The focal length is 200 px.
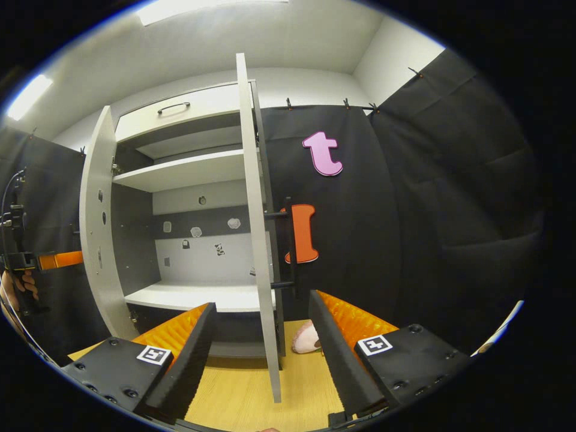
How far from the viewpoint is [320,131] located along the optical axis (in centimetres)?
94.9

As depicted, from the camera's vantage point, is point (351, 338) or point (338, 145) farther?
point (338, 145)

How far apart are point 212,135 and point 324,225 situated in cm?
66.9

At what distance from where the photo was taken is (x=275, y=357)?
19.5 centimetres

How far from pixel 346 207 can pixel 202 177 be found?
0.673m

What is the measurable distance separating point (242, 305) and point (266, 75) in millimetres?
1875

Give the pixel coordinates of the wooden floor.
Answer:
[243, 390]

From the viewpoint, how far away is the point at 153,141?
0.515 metres

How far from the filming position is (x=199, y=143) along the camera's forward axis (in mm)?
637

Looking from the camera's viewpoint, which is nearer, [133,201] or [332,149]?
[133,201]

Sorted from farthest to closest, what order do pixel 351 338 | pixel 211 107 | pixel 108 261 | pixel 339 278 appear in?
pixel 339 278 → pixel 211 107 → pixel 108 261 → pixel 351 338

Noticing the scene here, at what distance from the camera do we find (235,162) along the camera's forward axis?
0.502m

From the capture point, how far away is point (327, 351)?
0.082 meters

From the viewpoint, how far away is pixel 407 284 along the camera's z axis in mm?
792

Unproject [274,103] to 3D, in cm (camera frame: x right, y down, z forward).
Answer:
(-5.9, -91.0, 115.4)

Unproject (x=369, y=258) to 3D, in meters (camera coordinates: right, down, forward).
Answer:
(0.417, 0.234, 0.889)

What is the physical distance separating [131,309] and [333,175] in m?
1.068

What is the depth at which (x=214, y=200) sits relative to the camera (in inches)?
29.05
